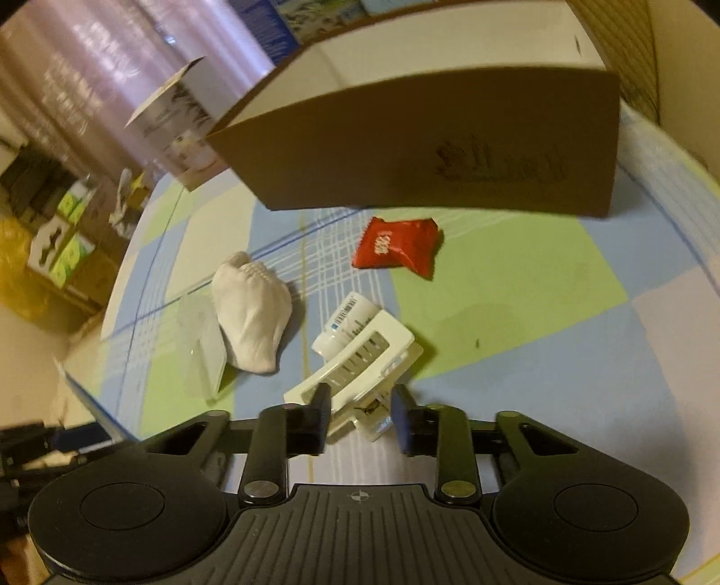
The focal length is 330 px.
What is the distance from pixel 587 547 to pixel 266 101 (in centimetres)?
42.7

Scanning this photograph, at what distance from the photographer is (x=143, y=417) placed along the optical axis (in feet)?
0.974

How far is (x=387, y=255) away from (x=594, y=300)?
14.5 centimetres

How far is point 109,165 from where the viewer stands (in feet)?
4.298

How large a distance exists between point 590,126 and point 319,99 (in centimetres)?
17.1

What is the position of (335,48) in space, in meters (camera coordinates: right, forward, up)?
(-0.034, 0.358, 0.362)

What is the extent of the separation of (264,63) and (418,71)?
3.837 feet

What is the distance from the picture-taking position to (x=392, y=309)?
0.763 feet

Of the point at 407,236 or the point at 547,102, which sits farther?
the point at 407,236

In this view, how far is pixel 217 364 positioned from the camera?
250mm

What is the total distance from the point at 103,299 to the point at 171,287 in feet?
3.558

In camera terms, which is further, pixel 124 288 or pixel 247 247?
pixel 124 288

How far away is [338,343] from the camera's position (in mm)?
209

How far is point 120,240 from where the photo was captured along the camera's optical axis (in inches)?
40.00

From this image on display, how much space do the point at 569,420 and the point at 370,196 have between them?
0.752 feet

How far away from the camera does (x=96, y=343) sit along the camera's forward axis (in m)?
1.060

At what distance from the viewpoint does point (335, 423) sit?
0.187m

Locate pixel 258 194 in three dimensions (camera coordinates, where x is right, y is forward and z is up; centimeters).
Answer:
(-11.0, 33.7, 12.7)

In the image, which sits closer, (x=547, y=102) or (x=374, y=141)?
(x=547, y=102)

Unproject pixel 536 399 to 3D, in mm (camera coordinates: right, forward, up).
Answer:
(96, 161, -48)

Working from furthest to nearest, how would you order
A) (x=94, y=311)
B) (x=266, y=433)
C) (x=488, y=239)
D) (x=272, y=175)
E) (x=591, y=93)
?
(x=94, y=311) → (x=272, y=175) → (x=488, y=239) → (x=591, y=93) → (x=266, y=433)

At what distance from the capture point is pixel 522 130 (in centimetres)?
16.0

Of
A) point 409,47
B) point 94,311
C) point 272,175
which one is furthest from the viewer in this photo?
point 94,311
